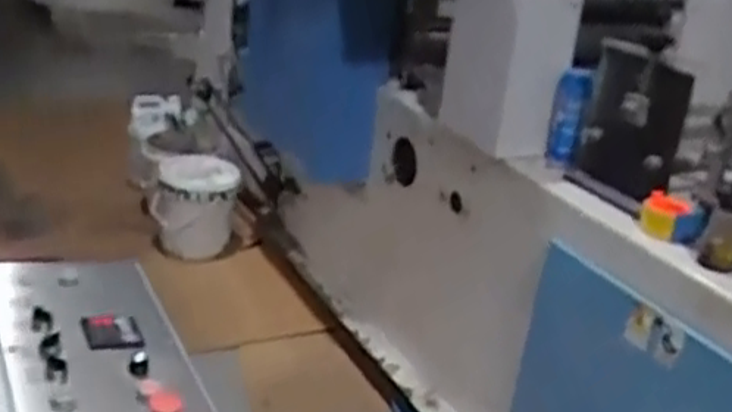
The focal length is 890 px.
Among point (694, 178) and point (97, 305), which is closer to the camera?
point (97, 305)

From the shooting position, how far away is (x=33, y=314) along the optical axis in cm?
117.8

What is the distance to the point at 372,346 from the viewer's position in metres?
2.301

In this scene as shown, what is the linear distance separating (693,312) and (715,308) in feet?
0.110

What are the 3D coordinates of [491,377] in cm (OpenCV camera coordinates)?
(29.0, 39.5, 205.3)

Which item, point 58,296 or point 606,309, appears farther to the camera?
point 606,309

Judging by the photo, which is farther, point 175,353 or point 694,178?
point 694,178

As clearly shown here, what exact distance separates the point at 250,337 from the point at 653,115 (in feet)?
4.201

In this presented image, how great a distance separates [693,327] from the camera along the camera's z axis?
137.3 centimetres

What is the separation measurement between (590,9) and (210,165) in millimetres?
1429

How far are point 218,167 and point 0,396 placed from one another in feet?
5.966

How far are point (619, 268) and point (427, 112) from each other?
80.6 cm

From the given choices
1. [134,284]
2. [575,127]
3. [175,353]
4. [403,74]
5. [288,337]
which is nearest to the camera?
[175,353]

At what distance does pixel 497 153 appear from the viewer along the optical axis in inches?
72.19

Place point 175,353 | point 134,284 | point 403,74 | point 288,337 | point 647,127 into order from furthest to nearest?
point 288,337
point 403,74
point 647,127
point 134,284
point 175,353

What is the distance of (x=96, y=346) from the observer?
115.6 cm

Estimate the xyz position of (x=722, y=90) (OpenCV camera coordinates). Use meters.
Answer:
(0.650, -0.210, 1.612)

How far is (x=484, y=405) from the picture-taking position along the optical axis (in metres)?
2.039

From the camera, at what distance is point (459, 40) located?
73.21 inches

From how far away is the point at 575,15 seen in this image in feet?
5.787

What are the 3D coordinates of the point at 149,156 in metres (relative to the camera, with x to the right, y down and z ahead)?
(-0.685, -0.156, 2.821)

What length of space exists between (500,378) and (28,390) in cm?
124.6

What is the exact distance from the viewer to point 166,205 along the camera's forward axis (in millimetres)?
2573
